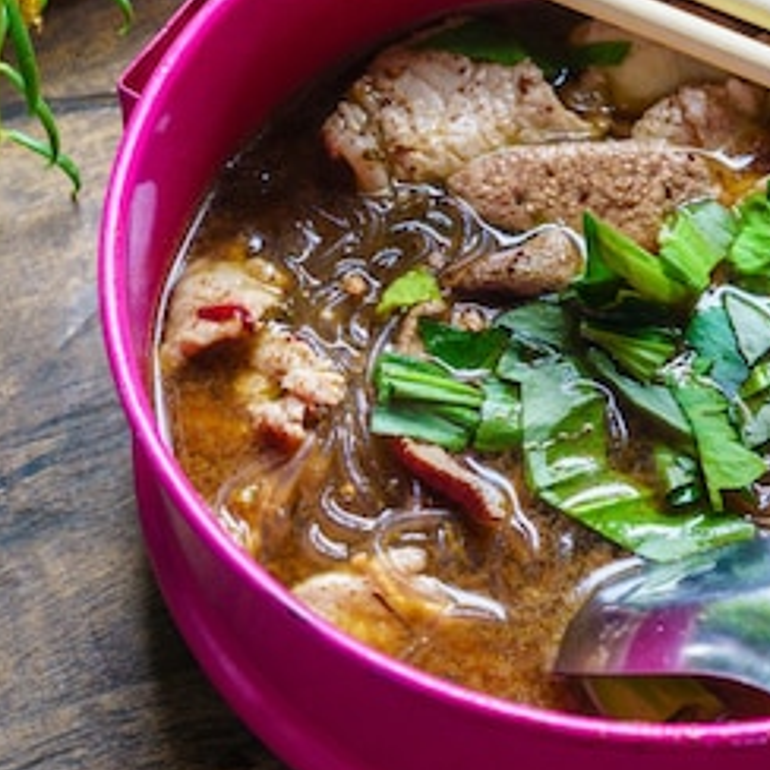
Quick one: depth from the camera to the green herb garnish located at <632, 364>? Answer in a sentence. Looking through the camera, the green herb garnish located at <632, 364> is about 46.0 centimetres away.
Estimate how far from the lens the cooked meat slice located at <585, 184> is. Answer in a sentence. From where the picture was taken, the cooked meat slice located at <585, 184> is about 47.4 centimetres away.
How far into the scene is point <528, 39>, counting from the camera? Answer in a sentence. From where the picture was taken, point <528, 39> is about 50.3 centimetres away.
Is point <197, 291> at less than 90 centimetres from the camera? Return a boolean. true
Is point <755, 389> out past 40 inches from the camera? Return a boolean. false
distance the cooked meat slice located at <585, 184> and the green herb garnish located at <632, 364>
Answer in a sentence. The distance from the cooked meat slice located at <585, 184> to the green herb garnish located at <632, 364> is 3.3 centimetres.
